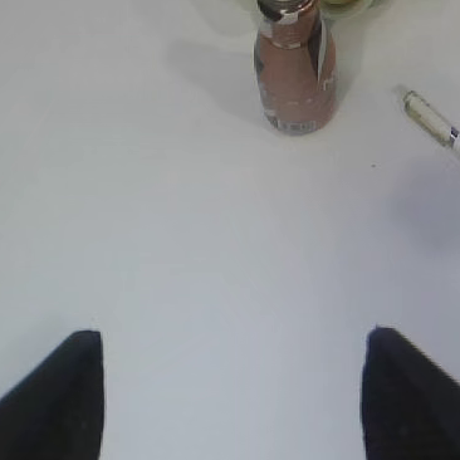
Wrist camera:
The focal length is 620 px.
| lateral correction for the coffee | right 4.3 cm |
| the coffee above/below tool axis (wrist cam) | up 3.1 cm |
